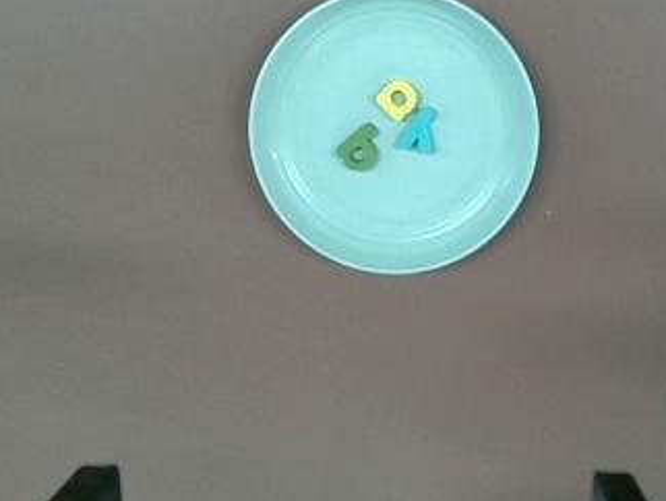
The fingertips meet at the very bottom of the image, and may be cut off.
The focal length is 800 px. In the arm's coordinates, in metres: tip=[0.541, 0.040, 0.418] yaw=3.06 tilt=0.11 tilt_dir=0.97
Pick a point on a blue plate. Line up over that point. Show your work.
Blue plate: pixel (408, 214)
Where the gripper would land: (428, 156)
Error right in the image ~ -0.016 m
Error up in the image ~ -0.042 m
Image right, in the arm's axes = (cos(yaw), sin(yaw)) = (cos(3.06), sin(3.06)) = (-0.997, 0.082)
Image up, in the arm's axes = (-sin(yaw), cos(yaw)) = (-0.082, -0.997)
Move = error right * image right + error up * image up = -0.016 * (-0.997, 0.082) + (-0.042) * (-0.082, -0.997) = (0.019, 0.041) m
Target = tip + move = (0.541, 0.040) + (0.019, 0.041) = (0.560, 0.081) m
Distance to move = sqrt(0.019**2 + 0.041**2) = 0.045 m
Already lined up (within 0.02 m)? 0.045 >= 0.02, so no
